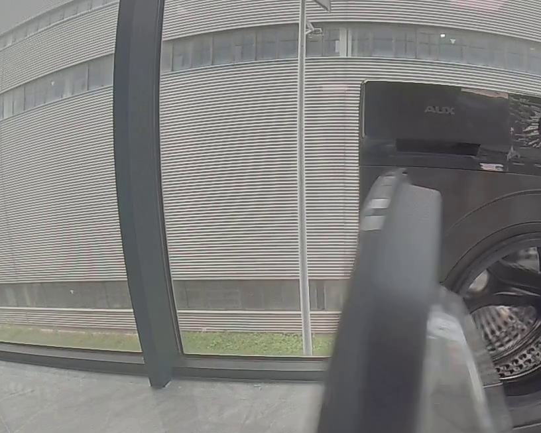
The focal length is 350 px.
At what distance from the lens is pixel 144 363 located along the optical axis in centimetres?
130.0

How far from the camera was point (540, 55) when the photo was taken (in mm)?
912

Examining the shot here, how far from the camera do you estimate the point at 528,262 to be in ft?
1.51

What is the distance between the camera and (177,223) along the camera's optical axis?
4.186 ft

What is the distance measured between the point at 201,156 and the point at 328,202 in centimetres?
46.0

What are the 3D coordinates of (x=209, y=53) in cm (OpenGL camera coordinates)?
(-22.4, 55.7, -119.5)

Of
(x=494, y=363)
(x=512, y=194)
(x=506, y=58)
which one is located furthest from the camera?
(x=506, y=58)

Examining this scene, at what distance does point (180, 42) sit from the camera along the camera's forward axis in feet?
4.00

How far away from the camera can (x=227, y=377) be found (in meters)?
1.21

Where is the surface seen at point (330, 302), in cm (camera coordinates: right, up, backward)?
(20.3, -29.6, -116.9)

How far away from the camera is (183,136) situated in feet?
4.07

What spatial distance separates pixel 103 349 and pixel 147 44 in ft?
3.94

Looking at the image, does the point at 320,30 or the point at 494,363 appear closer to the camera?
the point at 494,363

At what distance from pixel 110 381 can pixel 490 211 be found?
1.43 m

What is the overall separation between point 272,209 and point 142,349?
68.1 cm

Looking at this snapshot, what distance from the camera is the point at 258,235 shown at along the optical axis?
1208 millimetres

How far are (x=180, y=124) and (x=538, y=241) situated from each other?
1.14 m

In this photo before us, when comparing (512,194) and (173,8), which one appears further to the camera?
(173,8)

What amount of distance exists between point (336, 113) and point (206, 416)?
3.421 ft

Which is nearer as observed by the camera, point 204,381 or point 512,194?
point 512,194

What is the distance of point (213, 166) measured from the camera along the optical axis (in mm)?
1222

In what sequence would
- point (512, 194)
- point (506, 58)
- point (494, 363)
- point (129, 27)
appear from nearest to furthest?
1. point (512, 194)
2. point (494, 363)
3. point (506, 58)
4. point (129, 27)

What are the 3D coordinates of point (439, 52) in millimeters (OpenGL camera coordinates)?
(504, 554, -1001)
